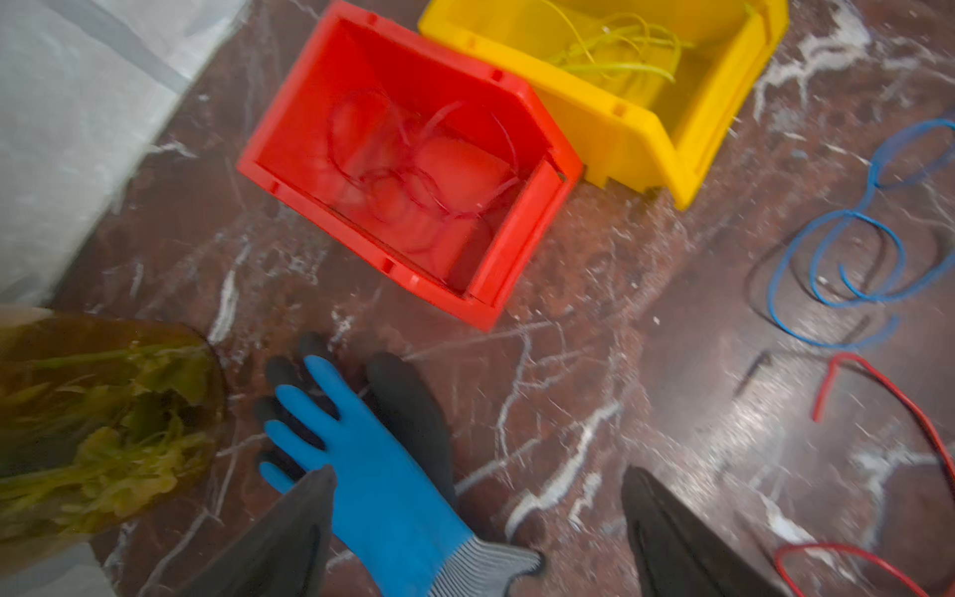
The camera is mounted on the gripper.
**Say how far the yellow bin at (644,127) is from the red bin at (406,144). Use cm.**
About 18.2 cm apart.

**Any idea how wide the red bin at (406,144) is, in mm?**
I'd estimate 120 mm.

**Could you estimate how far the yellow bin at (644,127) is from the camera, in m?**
It's 0.162 m away.

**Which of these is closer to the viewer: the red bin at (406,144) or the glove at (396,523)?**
The glove is in front.

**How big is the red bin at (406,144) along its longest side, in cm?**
Looks like 18.5 cm.

